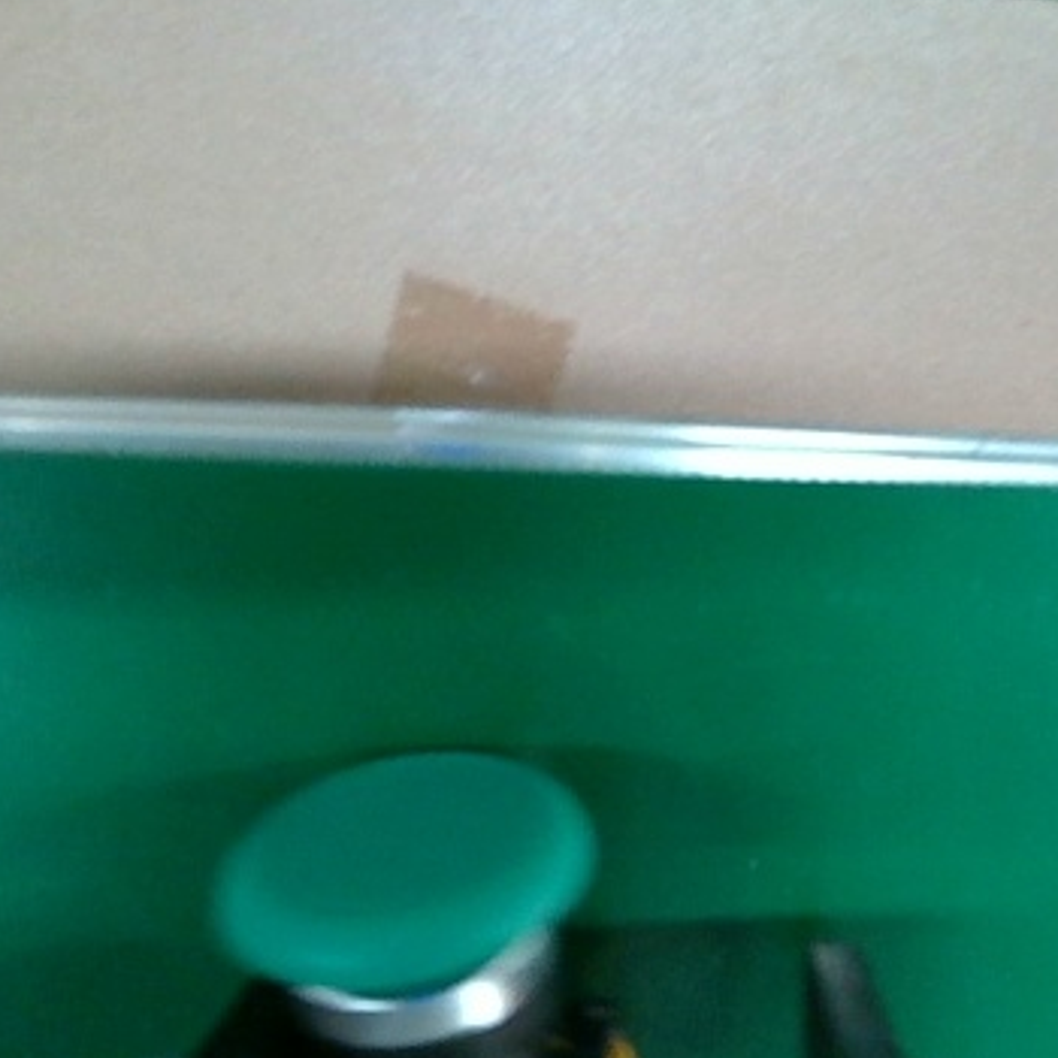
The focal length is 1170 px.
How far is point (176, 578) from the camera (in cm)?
12.9
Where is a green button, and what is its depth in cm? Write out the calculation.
Location: (397, 872)
Opposite edges: (218, 926), (588, 825)
Size in the image = sqrt((588 - 218)^2 + (926 - 825)^2) = 384 px
Actual size ≈ 3.9 cm
Distance from the camera = focal length * actual size / size in the image = 1170 * 3.9 / 384 = 11.9 cm
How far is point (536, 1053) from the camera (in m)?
0.125
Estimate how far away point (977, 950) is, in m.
0.156
